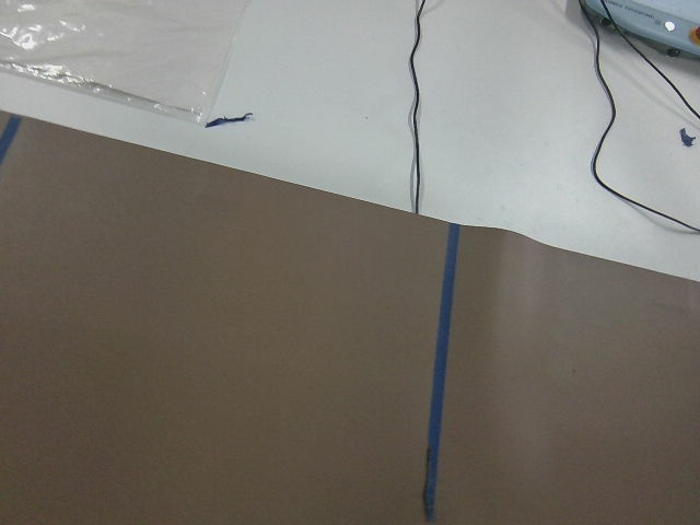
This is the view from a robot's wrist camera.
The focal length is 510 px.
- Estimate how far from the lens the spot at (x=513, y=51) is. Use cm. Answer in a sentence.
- The camera sees the spot at (x=513, y=51) at a depth of 70.3 centimeters.
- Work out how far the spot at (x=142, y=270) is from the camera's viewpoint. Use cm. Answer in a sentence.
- The spot at (x=142, y=270) appears at a camera distance of 42.0 centimeters.
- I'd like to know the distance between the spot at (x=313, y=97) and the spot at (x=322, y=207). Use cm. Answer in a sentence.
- The distance separating the spot at (x=313, y=97) and the spot at (x=322, y=207) is roughly 22.4 centimeters.
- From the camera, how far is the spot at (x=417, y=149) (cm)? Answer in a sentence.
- The spot at (x=417, y=149) lies at roughly 62.4 centimeters from the camera.
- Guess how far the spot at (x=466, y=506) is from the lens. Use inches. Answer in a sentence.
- From the viewpoint of this photo, the spot at (x=466, y=506) is 15.6 inches away.
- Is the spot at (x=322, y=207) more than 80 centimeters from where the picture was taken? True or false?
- false
